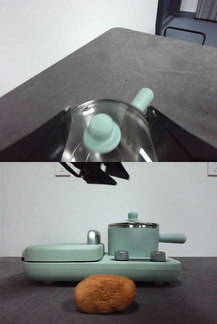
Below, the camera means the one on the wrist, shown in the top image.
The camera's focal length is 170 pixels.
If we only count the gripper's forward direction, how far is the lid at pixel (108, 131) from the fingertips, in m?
0.075 m
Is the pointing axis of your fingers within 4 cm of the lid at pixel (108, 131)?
no
